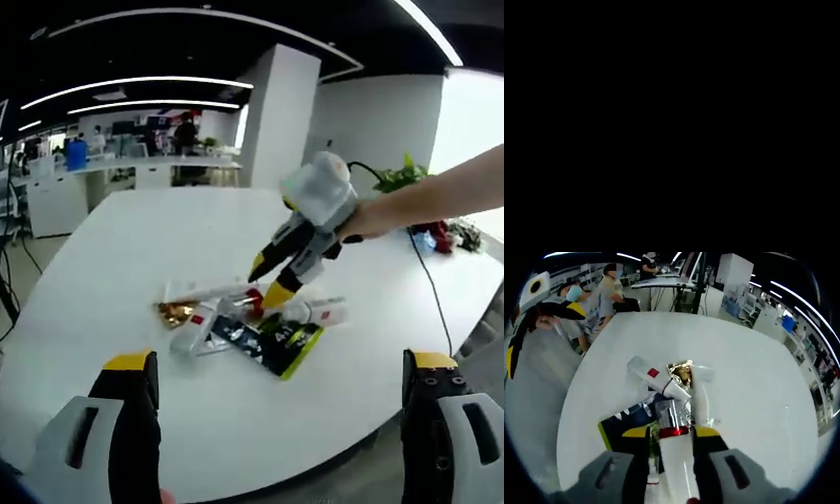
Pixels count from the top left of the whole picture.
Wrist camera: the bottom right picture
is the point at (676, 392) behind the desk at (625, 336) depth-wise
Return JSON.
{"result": false}

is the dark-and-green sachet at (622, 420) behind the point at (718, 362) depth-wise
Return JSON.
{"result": false}

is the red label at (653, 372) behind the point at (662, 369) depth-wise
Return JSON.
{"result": false}

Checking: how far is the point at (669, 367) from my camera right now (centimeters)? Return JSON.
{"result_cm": 22.4}

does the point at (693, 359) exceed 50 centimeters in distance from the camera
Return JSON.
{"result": false}

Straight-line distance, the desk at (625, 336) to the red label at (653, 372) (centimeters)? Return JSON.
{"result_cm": 19.1}

